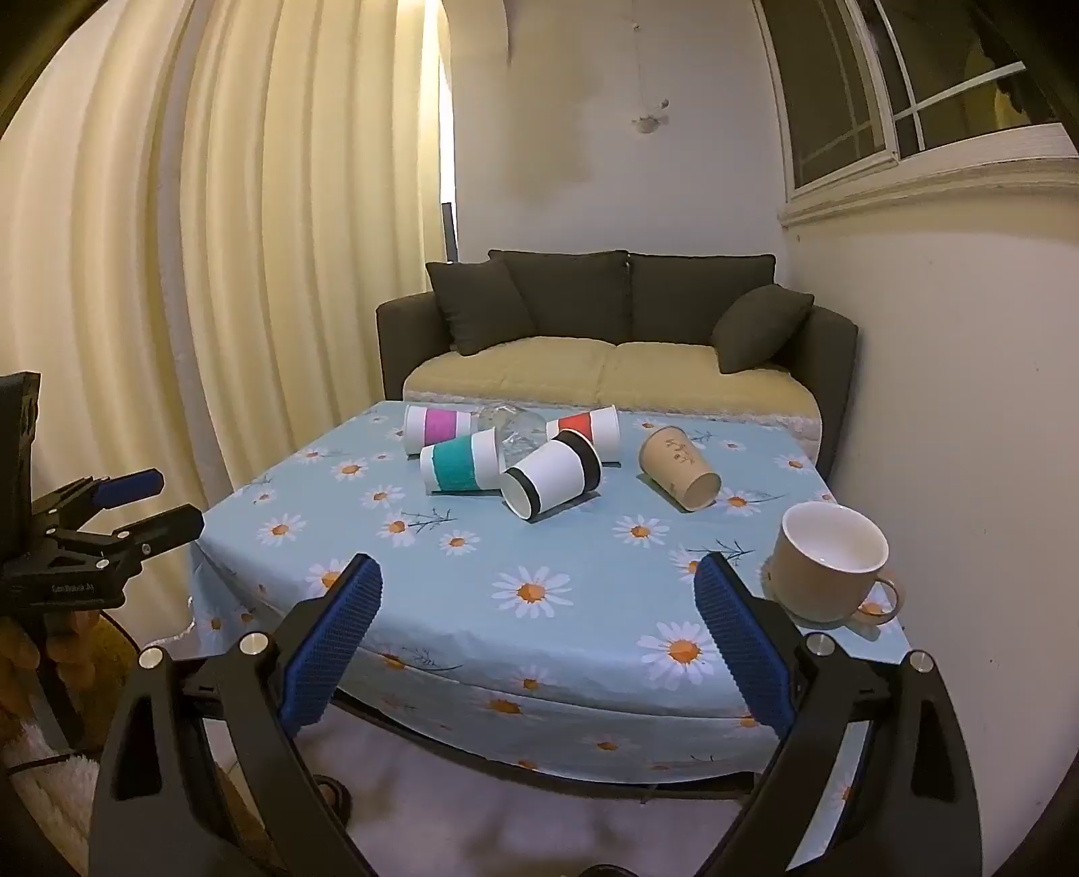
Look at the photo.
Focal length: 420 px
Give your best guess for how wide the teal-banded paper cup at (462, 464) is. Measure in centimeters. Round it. 6 cm, roughly.
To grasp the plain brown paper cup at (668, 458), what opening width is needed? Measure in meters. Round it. Close to 0.06 m.
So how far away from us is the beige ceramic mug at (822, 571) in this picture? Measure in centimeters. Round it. Roughly 23 cm.
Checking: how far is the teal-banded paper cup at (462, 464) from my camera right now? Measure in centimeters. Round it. The camera is 45 cm from the teal-banded paper cup at (462, 464).
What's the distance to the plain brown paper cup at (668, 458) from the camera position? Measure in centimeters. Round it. Somewhere near 43 cm.
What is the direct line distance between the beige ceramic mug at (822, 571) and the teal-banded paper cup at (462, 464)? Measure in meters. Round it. About 0.37 m, straight-line.
